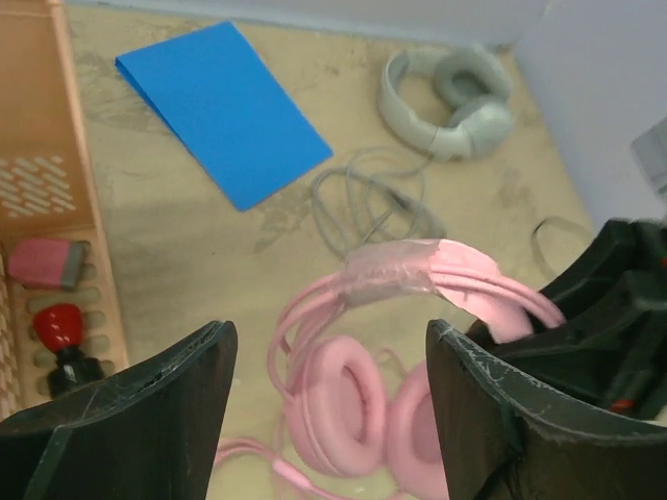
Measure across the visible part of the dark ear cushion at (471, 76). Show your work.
True size: about 11.0 cm
Opposite edges: (432, 82), (506, 72)
Apparent size = sqrt((506 - 432)^2 + (82 - 72)^2) = 75 px
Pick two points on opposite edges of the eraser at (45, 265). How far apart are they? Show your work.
True size: about 4.4 cm
Opposite edges: (44, 287), (47, 239)
Apparent size = sqrt((47 - 44)^2 + (287 - 239)^2) = 48 px
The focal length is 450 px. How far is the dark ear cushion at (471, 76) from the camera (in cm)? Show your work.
Distance = focal length * true size / apparent size = 450 * 11.0 / 75 = 66.0 cm
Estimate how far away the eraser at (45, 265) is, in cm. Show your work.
Distance = focal length * true size / apparent size = 450 * 4.4 / 48 = 41.3 cm
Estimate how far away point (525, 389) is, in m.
0.088
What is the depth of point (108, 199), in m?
0.457
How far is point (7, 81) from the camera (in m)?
0.244
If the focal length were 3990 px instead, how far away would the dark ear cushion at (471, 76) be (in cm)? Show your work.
Distance = focal length * true size / apparent size = 3990 * 11.0 / 75 = 585.2 cm
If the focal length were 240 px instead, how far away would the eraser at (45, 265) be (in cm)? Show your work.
Distance = focal length * true size / apparent size = 240 * 4.4 / 48 = 22.0 cm
